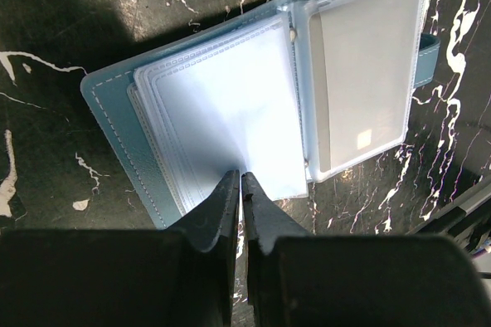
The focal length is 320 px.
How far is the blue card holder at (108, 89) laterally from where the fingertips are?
Left 4.2 cm
